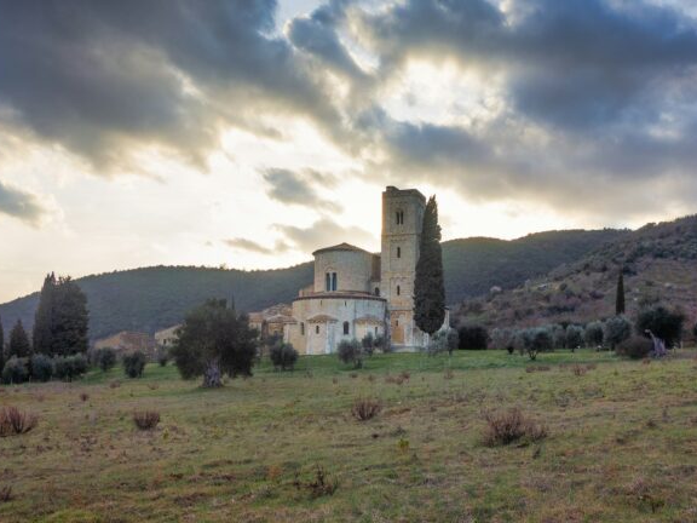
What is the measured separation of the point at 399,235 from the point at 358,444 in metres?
59.9

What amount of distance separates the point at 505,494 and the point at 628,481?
1.84 meters

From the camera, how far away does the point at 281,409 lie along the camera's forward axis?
865 inches

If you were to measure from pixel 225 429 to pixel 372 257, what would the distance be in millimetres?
59603

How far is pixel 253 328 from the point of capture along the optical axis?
126 ft

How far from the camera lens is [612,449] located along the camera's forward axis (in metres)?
11.4

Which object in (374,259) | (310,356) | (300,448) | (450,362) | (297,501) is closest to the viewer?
(297,501)

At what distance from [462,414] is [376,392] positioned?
7853 millimetres

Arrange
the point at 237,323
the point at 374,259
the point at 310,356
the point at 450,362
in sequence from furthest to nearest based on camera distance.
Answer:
1. the point at 374,259
2. the point at 310,356
3. the point at 450,362
4. the point at 237,323

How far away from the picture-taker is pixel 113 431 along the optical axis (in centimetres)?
1917

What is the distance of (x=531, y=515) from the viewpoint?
28.6 ft

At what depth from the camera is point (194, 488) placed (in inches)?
450

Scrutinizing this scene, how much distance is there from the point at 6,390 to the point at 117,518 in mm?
38949

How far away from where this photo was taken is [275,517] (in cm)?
963

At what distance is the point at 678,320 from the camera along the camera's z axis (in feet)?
128

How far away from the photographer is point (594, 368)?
27.5m

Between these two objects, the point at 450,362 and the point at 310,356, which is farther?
the point at 310,356

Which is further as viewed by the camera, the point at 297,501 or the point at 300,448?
the point at 300,448

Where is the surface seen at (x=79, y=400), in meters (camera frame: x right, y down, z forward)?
(-13.18, 6.79, 31.36)

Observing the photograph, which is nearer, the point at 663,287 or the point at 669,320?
the point at 669,320

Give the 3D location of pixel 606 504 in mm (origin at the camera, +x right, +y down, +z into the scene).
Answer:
(3587, 3370, 8846)

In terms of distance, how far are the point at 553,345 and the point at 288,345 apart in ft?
67.1

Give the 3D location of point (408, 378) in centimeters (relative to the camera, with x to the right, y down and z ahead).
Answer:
(297, 579, 3159)
